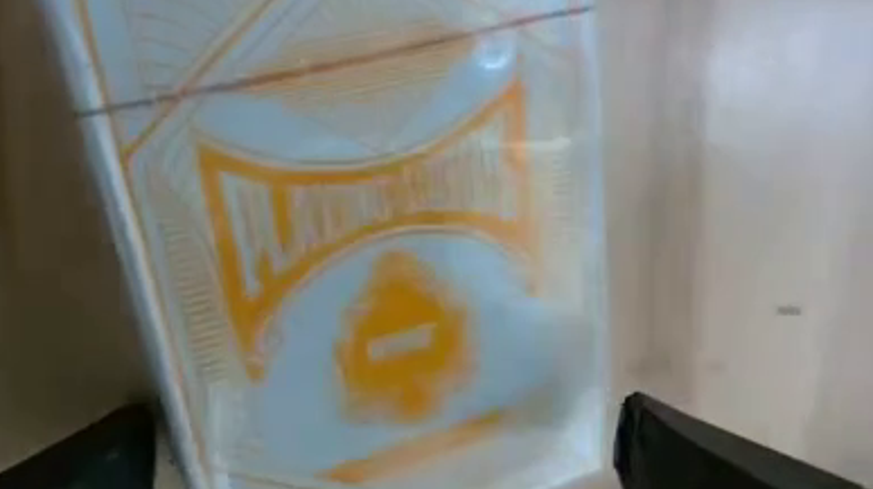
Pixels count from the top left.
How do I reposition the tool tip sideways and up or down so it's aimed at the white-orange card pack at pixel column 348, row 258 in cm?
Aiming the tool tip at the white-orange card pack at pixel column 348, row 258 without moving forward requires 0.8 centimeters to the left and 3.0 centimeters up.
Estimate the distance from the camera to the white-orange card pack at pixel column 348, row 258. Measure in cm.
The white-orange card pack at pixel column 348, row 258 has a depth from the camera of 9.4 centimeters.
